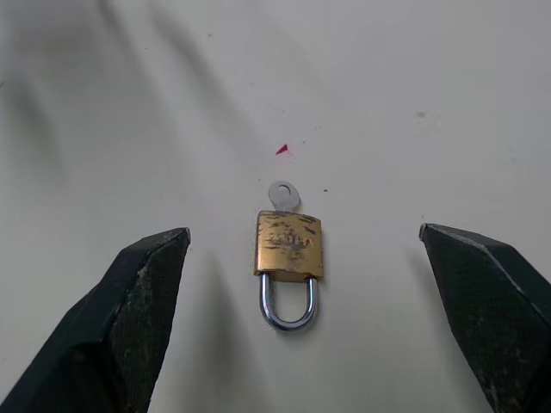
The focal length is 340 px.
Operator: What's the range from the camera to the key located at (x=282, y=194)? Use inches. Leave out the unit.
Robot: 5.8
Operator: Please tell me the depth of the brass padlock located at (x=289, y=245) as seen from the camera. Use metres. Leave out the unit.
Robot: 0.127
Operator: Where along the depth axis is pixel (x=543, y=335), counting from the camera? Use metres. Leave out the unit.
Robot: 0.057
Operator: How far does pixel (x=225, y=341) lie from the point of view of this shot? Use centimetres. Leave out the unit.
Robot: 11.8
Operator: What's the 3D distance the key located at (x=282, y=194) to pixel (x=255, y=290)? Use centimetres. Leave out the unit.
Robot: 4.3
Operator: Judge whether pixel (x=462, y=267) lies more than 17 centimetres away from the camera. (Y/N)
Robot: N
